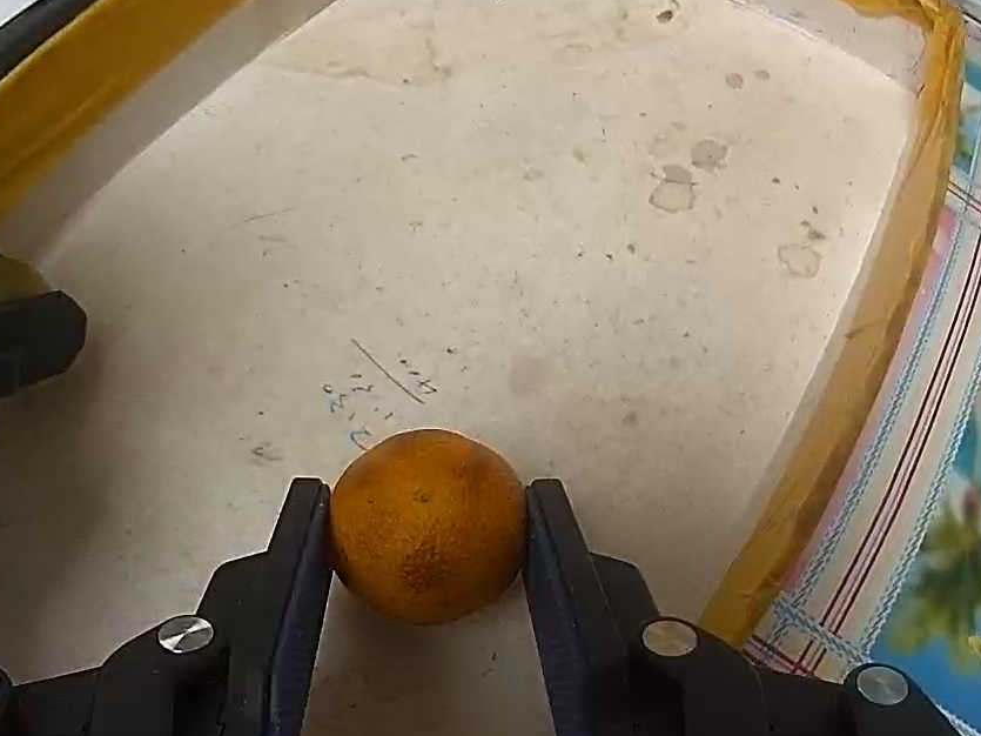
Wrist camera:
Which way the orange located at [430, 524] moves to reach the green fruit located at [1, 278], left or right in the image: left.
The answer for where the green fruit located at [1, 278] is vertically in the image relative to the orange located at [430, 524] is up.
